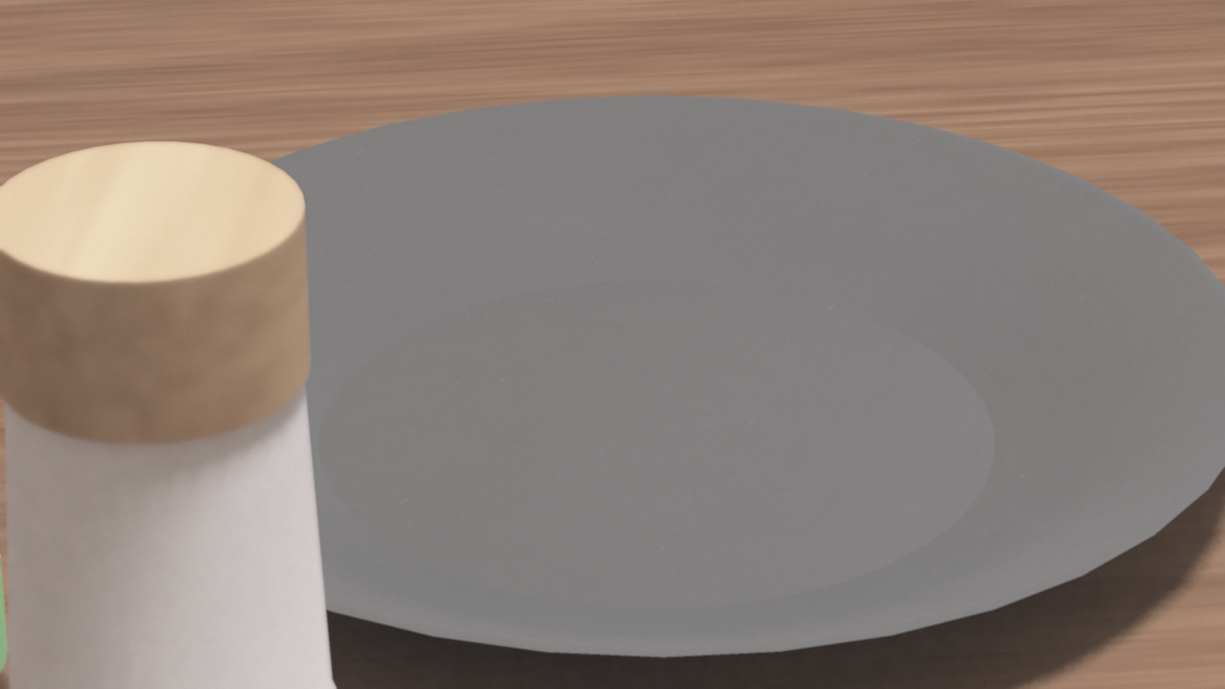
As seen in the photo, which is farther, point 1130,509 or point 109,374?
point 1130,509

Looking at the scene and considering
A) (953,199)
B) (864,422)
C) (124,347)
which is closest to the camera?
(124,347)

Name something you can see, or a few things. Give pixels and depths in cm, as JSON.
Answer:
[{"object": "plate", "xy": [733, 374], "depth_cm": 88.2}]

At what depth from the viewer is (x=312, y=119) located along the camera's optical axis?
99.6 centimetres

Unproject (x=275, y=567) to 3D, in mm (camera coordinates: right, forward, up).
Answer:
(-32, 437, -21)

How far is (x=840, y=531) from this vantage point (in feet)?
2.718

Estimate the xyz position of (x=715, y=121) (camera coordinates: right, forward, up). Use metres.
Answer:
(0.021, 0.944, 0.046)

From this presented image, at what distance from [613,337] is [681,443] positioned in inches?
1.77

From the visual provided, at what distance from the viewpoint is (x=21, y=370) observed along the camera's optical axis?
426 millimetres

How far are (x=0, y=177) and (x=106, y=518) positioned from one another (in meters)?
0.549

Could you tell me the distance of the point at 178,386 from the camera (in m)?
0.422

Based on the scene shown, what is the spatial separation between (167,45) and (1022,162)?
0.707 ft

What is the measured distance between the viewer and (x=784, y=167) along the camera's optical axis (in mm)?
935

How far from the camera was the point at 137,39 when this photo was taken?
1034 mm

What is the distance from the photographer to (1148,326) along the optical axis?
871 millimetres

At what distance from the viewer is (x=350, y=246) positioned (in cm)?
91.1

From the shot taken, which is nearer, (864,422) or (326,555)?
(326,555)

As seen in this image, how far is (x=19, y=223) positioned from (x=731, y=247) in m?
0.502
